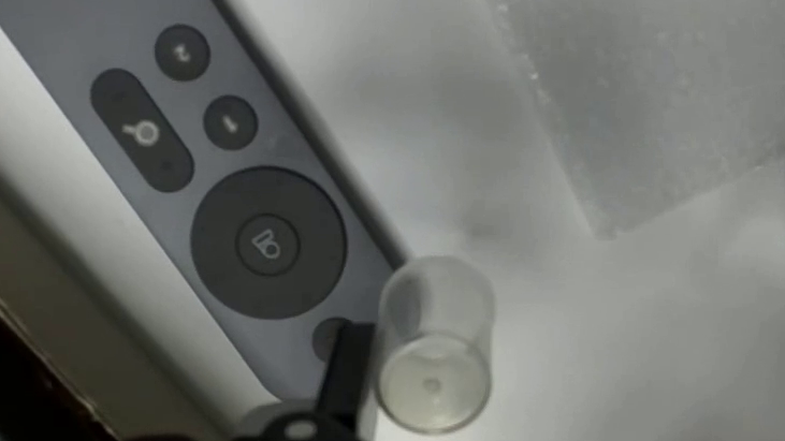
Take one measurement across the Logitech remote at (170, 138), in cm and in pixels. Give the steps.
True size ≈ 4.5 cm
Endpoints: (113, 180), (261, 73)
Size in pixels = √((261 - 113)² + (180 - 73)²) = 183 px
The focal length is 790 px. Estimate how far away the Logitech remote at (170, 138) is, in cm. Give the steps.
Distance from the camera = focal length × true size / size in pixels = 790 × 4.5 / 183 = 19.4 cm
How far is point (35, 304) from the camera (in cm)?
17.7
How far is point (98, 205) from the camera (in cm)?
19.8
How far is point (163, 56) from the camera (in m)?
0.188
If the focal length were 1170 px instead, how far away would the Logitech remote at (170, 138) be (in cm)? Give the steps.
Distance from the camera = focal length × true size / size in pixels = 1170 × 4.5 / 183 = 28.8 cm
